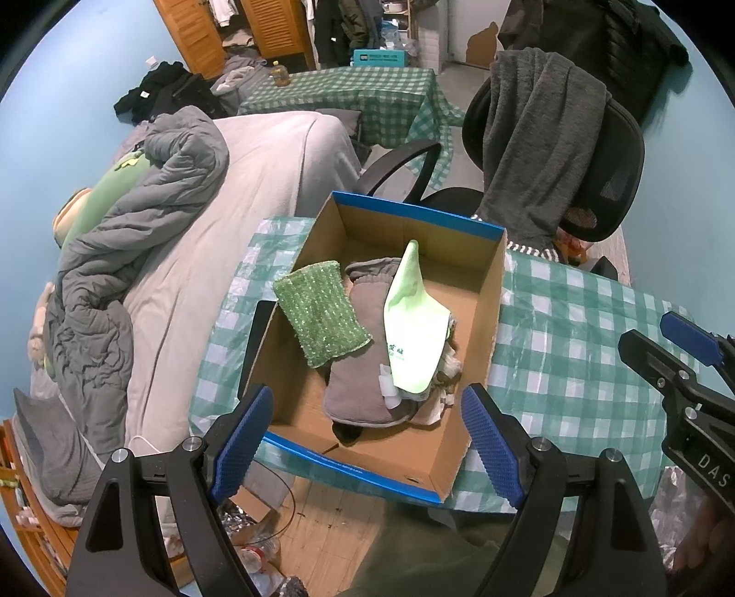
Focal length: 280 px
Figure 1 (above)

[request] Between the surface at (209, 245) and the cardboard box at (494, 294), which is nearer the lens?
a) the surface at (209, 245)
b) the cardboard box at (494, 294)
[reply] b
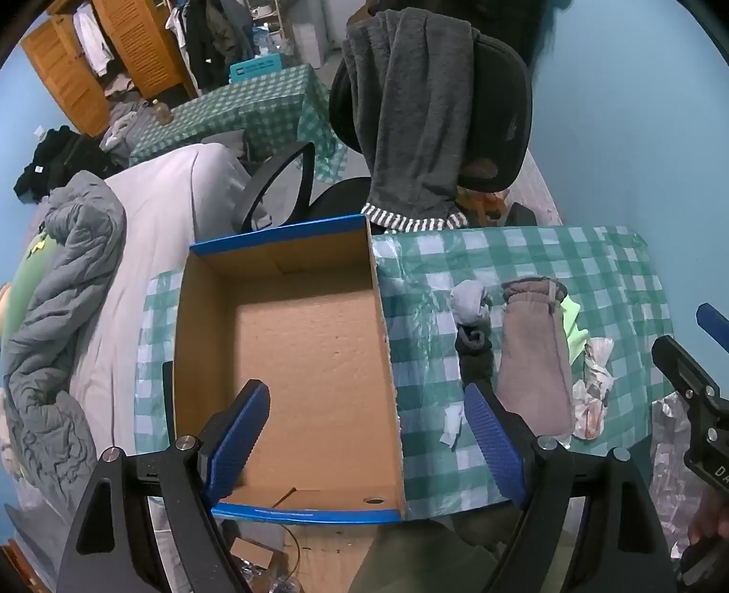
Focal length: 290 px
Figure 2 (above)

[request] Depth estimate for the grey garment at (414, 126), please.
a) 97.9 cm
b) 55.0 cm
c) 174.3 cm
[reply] b
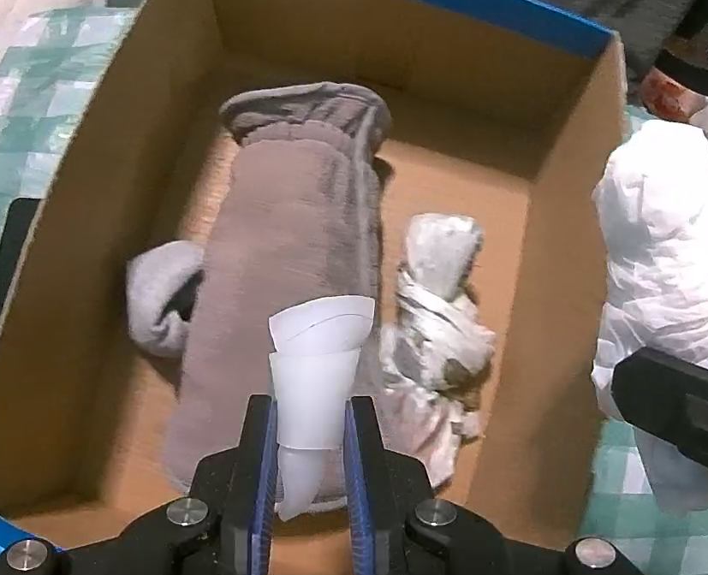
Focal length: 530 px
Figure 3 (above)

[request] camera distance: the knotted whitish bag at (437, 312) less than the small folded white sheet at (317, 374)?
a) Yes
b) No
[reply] b
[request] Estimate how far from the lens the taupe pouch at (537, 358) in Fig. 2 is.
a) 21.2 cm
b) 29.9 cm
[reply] b
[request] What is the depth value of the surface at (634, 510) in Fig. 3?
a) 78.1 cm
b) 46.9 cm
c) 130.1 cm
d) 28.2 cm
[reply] d
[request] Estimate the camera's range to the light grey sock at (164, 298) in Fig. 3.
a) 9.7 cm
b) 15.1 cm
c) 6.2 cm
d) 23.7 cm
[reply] d
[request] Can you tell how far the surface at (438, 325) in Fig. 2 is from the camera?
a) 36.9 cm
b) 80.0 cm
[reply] a
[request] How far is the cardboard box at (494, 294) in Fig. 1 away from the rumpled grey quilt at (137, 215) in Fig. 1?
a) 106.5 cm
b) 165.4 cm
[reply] a
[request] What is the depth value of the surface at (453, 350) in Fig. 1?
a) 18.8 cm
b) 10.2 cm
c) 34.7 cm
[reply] c
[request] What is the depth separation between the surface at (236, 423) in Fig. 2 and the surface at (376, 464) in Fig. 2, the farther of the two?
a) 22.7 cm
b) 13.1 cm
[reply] a
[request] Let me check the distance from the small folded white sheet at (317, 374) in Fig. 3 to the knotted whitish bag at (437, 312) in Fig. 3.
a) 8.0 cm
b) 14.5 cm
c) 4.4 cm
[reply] b
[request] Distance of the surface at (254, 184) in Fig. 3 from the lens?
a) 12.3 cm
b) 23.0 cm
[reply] b
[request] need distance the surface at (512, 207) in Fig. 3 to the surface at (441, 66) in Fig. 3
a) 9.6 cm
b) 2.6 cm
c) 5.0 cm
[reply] a
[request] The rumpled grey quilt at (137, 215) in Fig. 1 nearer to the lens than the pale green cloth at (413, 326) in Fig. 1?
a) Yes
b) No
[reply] b
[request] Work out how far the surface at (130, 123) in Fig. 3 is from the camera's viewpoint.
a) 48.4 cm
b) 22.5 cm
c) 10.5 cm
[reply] b
